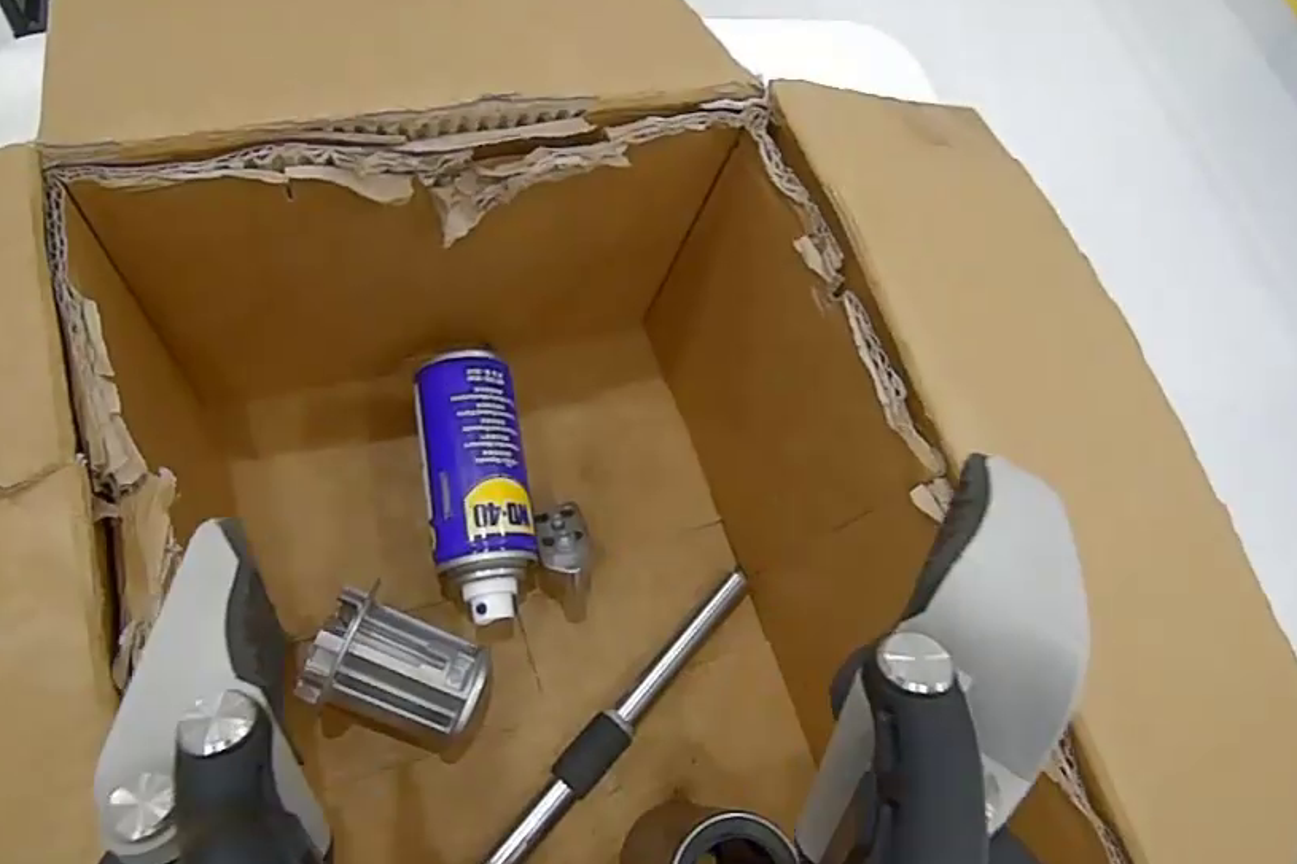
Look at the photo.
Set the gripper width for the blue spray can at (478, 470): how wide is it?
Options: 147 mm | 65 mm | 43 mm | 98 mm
43 mm
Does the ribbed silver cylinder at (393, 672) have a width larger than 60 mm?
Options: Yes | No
No
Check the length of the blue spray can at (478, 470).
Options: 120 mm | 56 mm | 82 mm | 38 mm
120 mm
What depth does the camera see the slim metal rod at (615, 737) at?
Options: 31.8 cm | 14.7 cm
31.8 cm
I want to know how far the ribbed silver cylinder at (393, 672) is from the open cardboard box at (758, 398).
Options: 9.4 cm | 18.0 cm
18.0 cm
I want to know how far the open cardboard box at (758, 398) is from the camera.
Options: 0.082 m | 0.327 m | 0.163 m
0.327 m
